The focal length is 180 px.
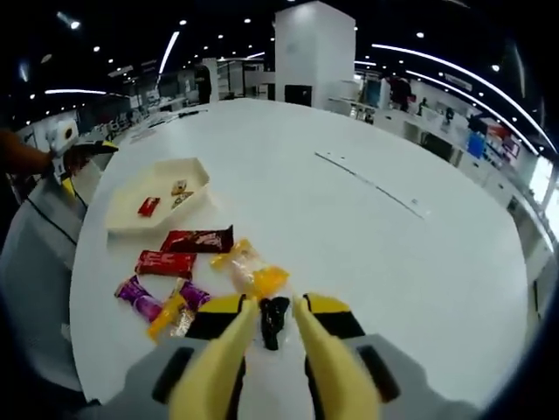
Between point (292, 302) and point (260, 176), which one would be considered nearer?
point (292, 302)

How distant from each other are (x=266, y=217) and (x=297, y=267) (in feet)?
0.288

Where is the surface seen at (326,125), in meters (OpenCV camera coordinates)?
(0.210, -0.369, 0.676)

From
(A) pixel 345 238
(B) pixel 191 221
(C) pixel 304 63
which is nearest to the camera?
(A) pixel 345 238

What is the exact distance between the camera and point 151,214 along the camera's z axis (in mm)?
249

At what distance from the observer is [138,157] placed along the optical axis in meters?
0.471

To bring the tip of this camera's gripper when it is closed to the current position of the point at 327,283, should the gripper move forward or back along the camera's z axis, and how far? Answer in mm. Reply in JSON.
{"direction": "forward", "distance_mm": 49}

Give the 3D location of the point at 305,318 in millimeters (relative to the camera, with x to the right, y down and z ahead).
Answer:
(14, 50, 77)

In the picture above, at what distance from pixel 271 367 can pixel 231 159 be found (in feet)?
1.297

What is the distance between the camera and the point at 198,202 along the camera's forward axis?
269 millimetres

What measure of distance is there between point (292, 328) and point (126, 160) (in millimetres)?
704

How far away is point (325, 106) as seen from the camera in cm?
252.7

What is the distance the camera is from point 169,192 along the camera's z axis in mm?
297

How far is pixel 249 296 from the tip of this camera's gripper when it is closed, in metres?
0.055

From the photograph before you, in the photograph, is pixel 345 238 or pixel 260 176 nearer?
pixel 345 238

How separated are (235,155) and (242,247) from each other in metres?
0.290

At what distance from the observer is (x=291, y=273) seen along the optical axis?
0.615 ft

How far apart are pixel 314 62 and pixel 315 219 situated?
295.0 centimetres

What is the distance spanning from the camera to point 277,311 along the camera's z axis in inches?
5.75

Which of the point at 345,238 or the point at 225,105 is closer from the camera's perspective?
the point at 345,238

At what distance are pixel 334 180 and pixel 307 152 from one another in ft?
0.456

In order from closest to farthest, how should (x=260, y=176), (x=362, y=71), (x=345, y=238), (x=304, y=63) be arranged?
(x=345, y=238), (x=260, y=176), (x=304, y=63), (x=362, y=71)

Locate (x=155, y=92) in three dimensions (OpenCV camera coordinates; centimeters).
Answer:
(-404.1, -411.7, 414.3)

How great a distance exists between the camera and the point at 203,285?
173 mm

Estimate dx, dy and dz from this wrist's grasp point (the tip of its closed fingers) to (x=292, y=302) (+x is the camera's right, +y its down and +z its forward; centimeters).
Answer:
(0.5, 2.8, 3.4)

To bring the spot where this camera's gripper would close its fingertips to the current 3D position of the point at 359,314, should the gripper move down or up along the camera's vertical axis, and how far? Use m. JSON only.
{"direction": "down", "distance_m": 0.042}

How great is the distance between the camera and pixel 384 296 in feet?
0.520
